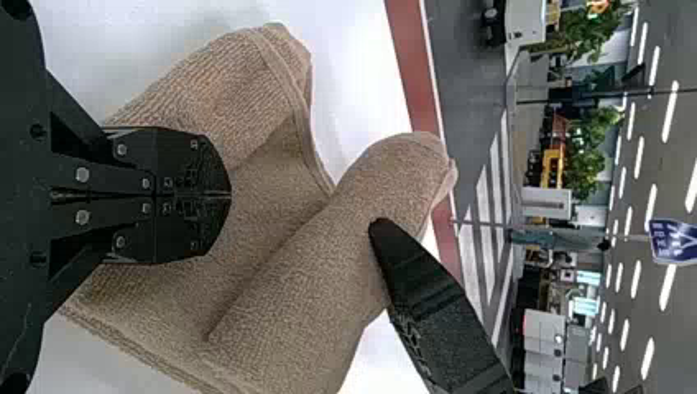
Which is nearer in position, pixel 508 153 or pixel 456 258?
pixel 456 258

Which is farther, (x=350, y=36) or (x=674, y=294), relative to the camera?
(x=674, y=294)

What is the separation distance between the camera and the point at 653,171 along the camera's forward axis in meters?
7.581

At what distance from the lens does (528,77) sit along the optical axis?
7684mm

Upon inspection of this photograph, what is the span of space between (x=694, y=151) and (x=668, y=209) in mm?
1437

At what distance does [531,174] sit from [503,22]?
476.2cm

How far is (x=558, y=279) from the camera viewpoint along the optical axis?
358.35 inches

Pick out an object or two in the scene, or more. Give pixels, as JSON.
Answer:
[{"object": "towel", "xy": [288, 279]}]

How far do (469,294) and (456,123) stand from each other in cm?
211.5

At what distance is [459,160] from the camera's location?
3784 millimetres

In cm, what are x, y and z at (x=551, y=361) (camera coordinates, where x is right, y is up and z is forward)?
(423.8, -348.6, 736.8)

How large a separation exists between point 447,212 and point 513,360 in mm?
6168

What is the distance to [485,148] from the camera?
190.54 inches

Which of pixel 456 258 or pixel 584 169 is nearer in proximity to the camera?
pixel 456 258

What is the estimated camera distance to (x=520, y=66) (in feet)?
22.628

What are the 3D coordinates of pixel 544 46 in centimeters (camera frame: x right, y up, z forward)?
(410.5, 312.1, 738.4)

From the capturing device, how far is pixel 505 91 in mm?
5970

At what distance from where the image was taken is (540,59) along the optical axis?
27.455ft
